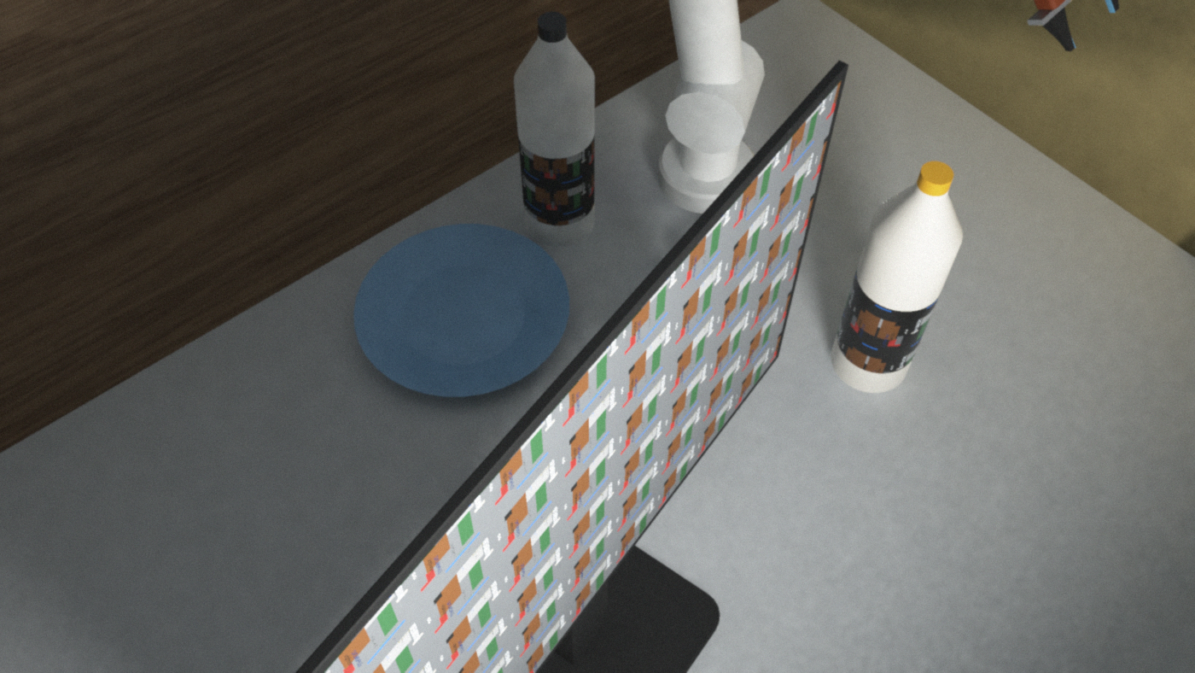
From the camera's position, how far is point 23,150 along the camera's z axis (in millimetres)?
1205

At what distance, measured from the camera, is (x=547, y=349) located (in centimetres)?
126.6

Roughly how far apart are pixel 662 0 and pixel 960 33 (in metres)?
0.50

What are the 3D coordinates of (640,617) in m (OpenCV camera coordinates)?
(0.042, 0.276, 1.094)

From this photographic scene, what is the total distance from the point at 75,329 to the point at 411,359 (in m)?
0.48

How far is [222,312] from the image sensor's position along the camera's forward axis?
157.5 cm

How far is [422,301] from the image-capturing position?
4.344ft

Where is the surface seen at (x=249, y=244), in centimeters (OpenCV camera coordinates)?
(-47.6, -12.6, 152.3)

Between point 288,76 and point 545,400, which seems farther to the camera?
point 288,76

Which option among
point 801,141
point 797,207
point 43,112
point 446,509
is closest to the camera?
point 446,509

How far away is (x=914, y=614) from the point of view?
1107 millimetres

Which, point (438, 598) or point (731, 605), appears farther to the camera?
point (731, 605)

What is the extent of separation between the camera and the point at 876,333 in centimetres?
116.9

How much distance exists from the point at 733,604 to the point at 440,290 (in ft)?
1.67

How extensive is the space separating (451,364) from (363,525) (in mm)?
214

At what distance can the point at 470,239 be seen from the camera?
4.478ft

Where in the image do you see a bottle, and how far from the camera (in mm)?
(556,137), 1223 mm

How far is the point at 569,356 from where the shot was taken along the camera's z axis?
1.28 metres
